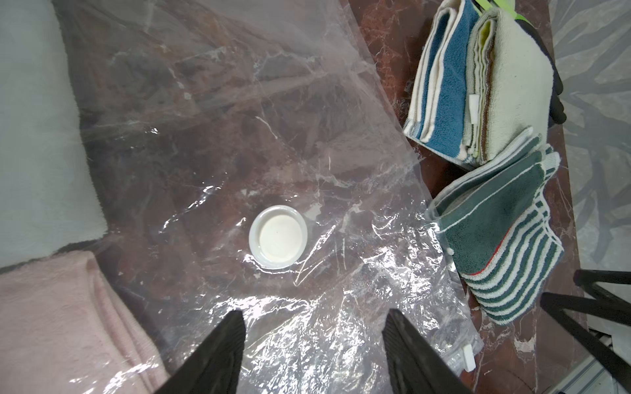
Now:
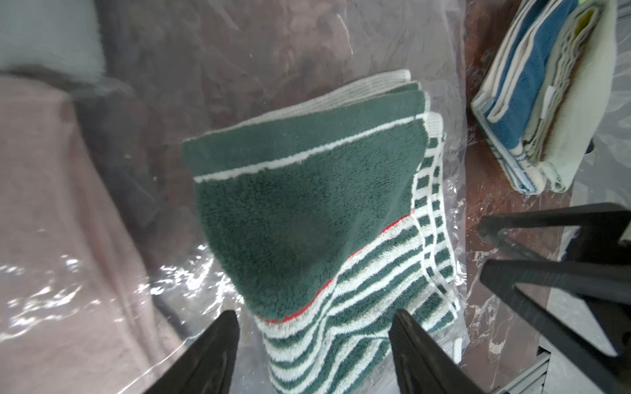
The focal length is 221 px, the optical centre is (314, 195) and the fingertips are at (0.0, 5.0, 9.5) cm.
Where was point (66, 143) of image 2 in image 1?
[92, 285]
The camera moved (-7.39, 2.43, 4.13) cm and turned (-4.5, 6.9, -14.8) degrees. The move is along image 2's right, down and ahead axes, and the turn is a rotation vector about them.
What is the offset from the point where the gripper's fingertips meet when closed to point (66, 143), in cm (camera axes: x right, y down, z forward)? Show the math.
Match in image 1: (92, 285)
Lens distortion: small, but non-square pixels can throw off triangulation
Estimated depth ≈ 9.5 cm
Right of the camera = (x - centre x) × depth / focal length = (66 - 314) × 9.5 / 221 = -10.7 cm
Down from the camera = (y - centre y) × depth / focal length = (143 - 195) × 9.5 / 221 = -2.2 cm
Offset = (right, down, depth) - fingertips = (-10.7, -2.2, 9.5) - (0.0, 5.0, 9.5) = (-10.7, -7.2, 0.0) cm
Would the fingertips close on that exact spot? no
